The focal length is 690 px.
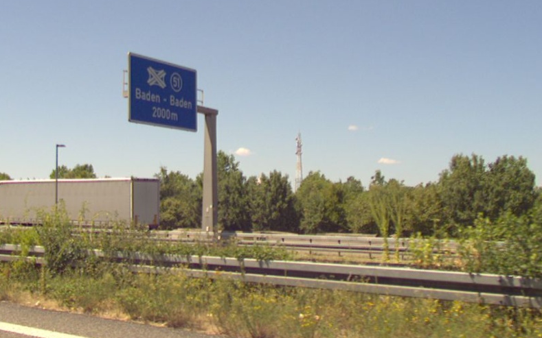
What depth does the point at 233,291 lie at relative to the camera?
8.43 m

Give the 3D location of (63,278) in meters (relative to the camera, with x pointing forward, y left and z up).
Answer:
(10.85, 3.40, -1.74)

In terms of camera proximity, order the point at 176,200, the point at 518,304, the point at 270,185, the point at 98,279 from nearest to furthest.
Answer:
the point at 518,304 < the point at 98,279 < the point at 270,185 < the point at 176,200

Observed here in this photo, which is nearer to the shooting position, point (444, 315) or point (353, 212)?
point (444, 315)

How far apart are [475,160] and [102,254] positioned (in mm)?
36572

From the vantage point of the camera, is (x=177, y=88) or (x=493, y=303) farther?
(x=177, y=88)

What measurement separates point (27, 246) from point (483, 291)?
7.47 m

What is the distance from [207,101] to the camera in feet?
108

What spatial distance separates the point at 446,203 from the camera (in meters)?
45.1

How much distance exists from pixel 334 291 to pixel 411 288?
3.06 ft

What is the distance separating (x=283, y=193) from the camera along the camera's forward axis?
51.3 m

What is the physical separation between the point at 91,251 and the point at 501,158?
36.8 meters

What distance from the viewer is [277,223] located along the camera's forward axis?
167 feet

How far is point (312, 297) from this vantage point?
8235mm

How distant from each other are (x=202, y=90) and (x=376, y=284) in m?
25.4

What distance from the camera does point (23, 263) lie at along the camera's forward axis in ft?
37.3

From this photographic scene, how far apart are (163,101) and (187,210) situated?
87.7ft

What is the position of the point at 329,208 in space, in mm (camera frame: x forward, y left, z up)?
(49997, -3991, -2748)

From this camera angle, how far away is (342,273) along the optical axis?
324 inches

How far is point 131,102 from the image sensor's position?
29234 millimetres

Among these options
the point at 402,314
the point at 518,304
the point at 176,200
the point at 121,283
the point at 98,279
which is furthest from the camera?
the point at 176,200

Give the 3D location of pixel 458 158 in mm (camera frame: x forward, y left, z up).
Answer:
(51523, -12954, 694)

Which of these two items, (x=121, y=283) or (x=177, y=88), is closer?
(x=121, y=283)
